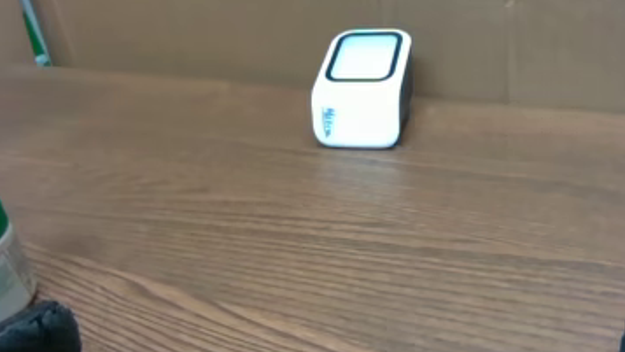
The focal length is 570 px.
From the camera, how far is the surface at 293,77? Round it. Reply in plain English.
The image puts the surface at 293,77 at a depth of 77 cm.
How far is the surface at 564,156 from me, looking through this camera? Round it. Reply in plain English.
The camera is separated from the surface at 564,156 by 50 cm.
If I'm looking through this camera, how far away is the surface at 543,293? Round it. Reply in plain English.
In camera coordinates, the surface at 543,293 has a depth of 36 cm.
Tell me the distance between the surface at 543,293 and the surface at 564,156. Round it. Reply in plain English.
The segment joining the surface at 543,293 and the surface at 564,156 has a length of 19 cm.
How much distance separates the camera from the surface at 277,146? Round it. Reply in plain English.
Relative to the camera, the surface at 277,146 sits at a depth of 60 cm.
